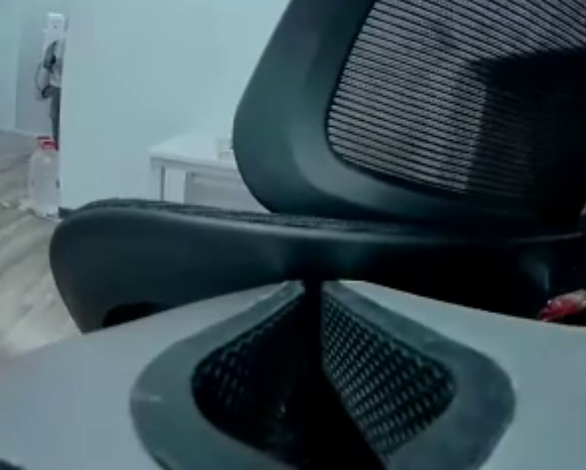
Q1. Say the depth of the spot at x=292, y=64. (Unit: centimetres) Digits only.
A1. 12

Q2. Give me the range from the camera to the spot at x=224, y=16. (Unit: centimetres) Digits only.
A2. 141

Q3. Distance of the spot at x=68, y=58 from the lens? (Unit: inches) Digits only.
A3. 59

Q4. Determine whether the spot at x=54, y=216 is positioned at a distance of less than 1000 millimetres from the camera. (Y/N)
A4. N

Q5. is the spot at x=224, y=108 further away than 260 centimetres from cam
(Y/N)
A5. N

